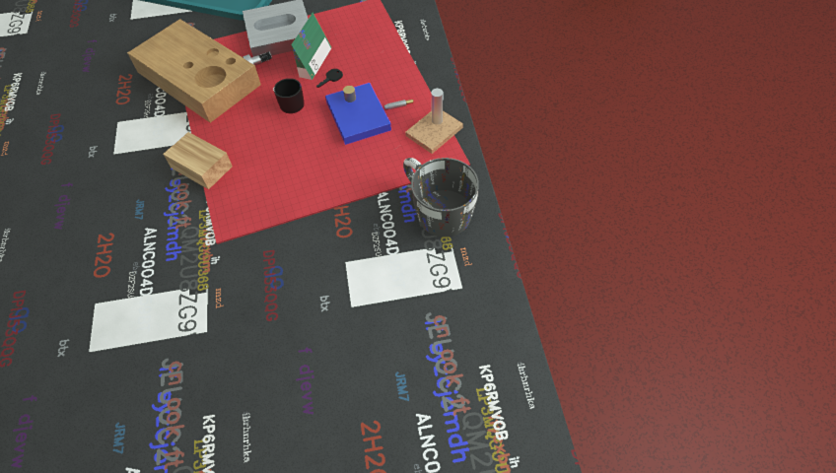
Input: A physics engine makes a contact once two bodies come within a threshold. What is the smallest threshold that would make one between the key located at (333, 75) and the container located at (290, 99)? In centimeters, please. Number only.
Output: 2.8
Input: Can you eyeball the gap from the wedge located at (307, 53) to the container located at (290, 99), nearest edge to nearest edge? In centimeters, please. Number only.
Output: 3.5
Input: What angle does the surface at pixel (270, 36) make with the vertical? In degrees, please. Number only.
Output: 90
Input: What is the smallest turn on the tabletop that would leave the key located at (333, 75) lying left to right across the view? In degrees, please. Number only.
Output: 45
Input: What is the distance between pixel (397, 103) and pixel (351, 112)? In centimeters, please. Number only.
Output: 6.5
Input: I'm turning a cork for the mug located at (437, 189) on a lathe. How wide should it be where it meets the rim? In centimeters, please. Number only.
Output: 7.2
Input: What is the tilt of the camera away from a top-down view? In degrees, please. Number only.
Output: 33
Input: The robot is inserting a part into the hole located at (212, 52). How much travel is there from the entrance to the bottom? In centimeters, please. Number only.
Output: 0.5
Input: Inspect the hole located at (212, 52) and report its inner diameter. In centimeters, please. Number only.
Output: 1.8
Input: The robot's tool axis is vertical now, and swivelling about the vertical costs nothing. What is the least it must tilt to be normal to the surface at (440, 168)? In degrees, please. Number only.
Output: 87
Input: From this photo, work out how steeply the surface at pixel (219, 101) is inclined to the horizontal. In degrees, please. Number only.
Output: 90
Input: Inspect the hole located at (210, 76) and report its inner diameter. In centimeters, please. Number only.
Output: 4.3
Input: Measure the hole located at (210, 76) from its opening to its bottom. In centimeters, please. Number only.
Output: 1.5
